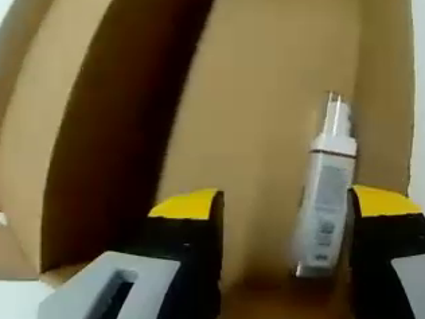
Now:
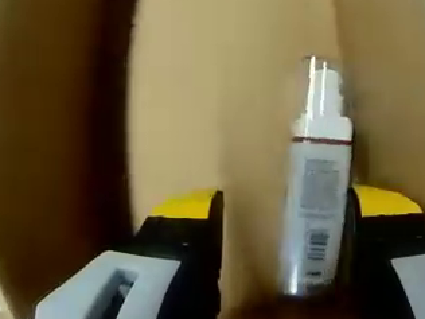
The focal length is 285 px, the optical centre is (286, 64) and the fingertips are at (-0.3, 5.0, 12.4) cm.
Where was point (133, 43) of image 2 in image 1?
[193, 64]
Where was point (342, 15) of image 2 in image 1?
[362, 65]
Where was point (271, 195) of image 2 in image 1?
[290, 189]
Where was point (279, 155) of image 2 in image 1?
[298, 162]
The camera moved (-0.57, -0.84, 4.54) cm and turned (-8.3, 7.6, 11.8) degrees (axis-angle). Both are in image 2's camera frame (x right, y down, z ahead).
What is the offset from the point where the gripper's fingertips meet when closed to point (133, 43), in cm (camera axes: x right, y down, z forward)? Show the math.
Same point in image 1: (193, 64)
Lens distortion: too large to triangulate
Depth: about 14.8 cm
Right of the camera: about -8.9 cm
Down from the camera: about -1.2 cm
Offset = (right, down, depth) - fingertips = (-8.9, -1.2, 14.8) - (-0.3, 5.0, 12.4) = (-8.6, -6.2, 2.4) cm
If I closed now, would that point be between the fingertips? no
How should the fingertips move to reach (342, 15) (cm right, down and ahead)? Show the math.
Same point in image 1: (362, 65)
Lens distortion: too large to triangulate
Depth: about 16.0 cm
Right of the camera = (x - centre x) * depth / focal length = (342 - 286) * 16.0 / 285 = 3.1 cm
Down from the camera = (y - centre y) * depth / focal length = (15 - 64) * 16.0 / 285 = -2.8 cm
Offset = (right, down, depth) - fingertips = (3.1, -2.8, 16.0) - (-0.3, 5.0, 12.4) = (3.4, -7.8, 3.6) cm
If I closed now, would that point be between the fingertips? no
